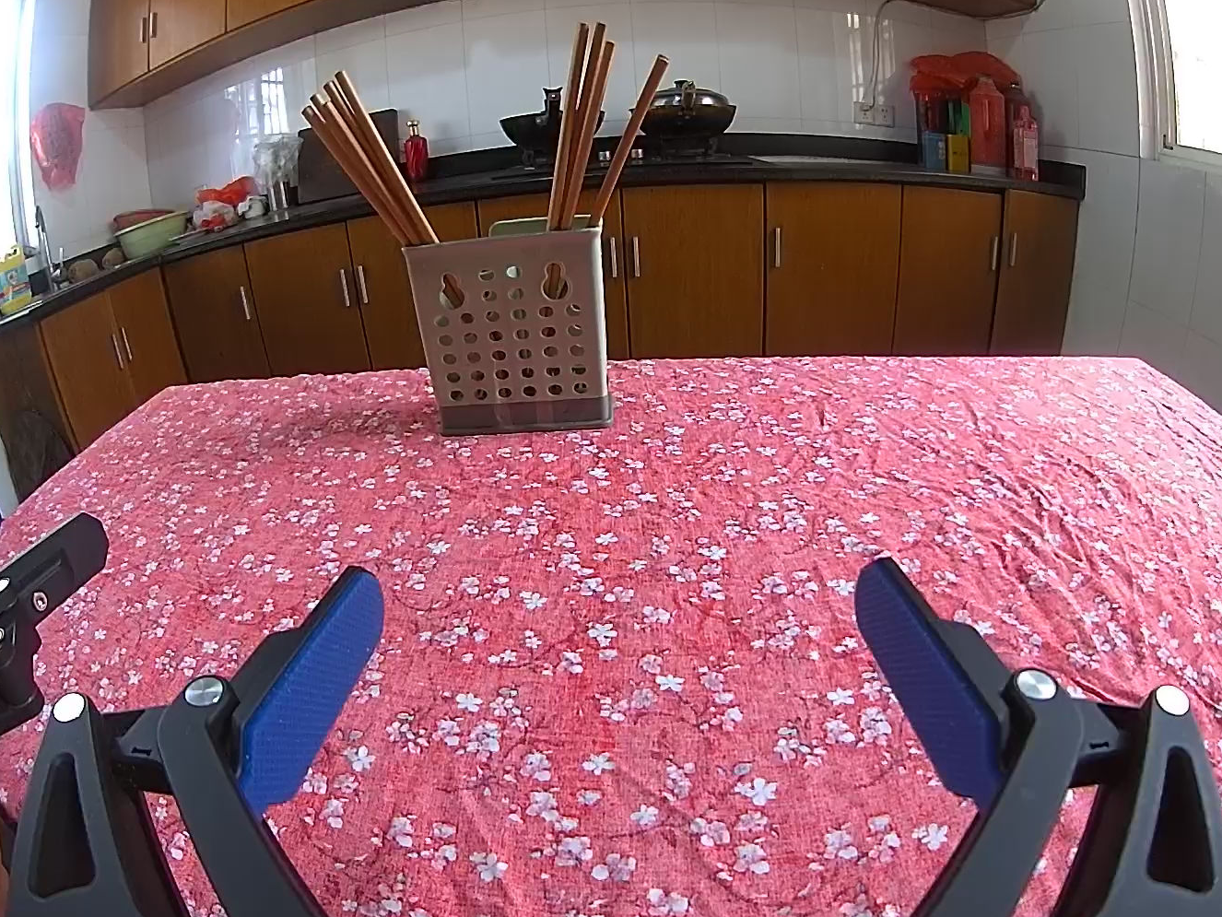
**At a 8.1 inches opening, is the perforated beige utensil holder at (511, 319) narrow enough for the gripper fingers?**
Yes

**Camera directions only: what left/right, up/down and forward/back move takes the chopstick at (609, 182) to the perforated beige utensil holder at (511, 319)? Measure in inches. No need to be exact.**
3 inches to the left, 3 inches down and 2 inches forward

